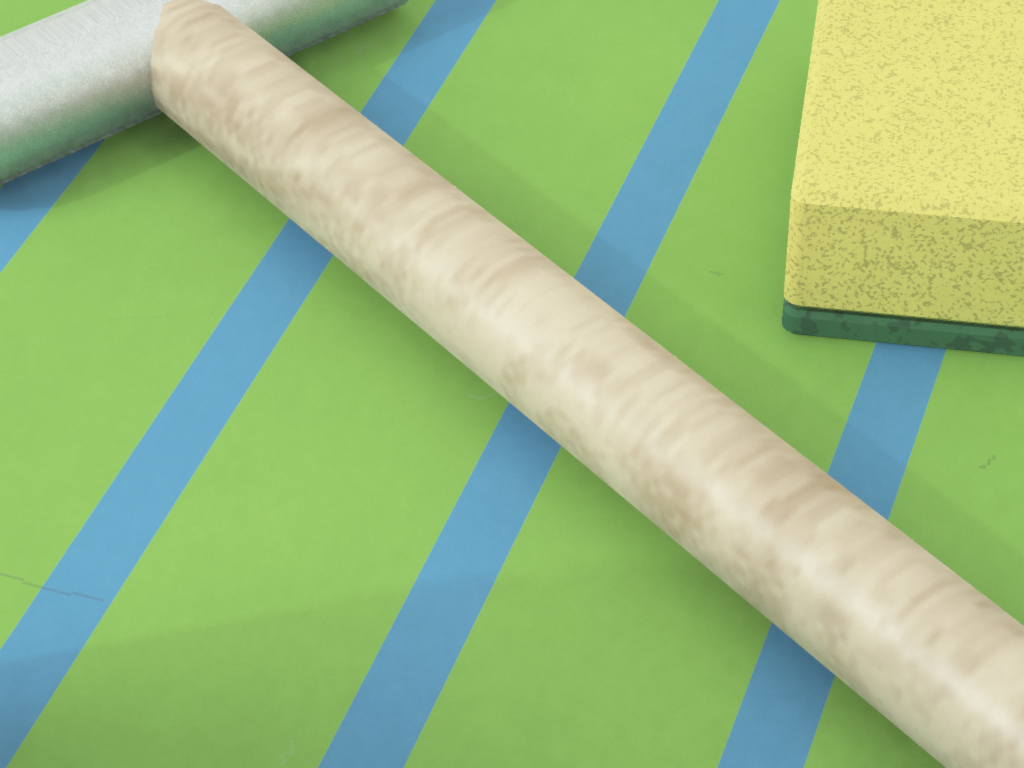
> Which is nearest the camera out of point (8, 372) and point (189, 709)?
Point (189, 709)
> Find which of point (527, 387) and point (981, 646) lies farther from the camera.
Point (527, 387)
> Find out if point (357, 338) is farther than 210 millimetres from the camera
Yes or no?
Yes
